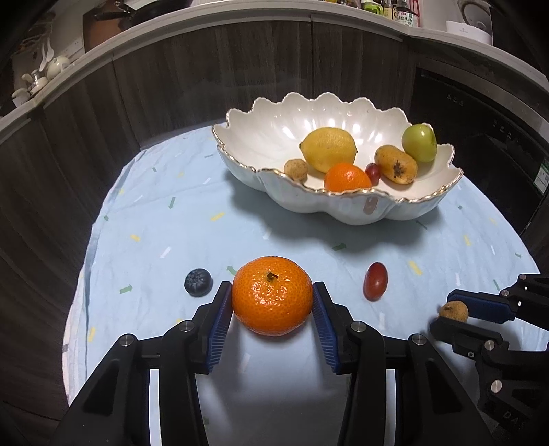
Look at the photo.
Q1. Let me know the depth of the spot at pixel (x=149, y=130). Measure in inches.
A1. About 20 in.

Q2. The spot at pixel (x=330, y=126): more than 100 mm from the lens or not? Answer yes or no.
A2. Yes.

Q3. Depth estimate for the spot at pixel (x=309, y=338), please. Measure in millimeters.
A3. About 121 mm.

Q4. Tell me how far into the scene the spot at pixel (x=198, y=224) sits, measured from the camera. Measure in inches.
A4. About 8 in.

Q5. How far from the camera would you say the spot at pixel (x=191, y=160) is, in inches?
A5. About 11 in.

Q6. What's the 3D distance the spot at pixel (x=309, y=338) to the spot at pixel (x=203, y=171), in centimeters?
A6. About 23 cm.

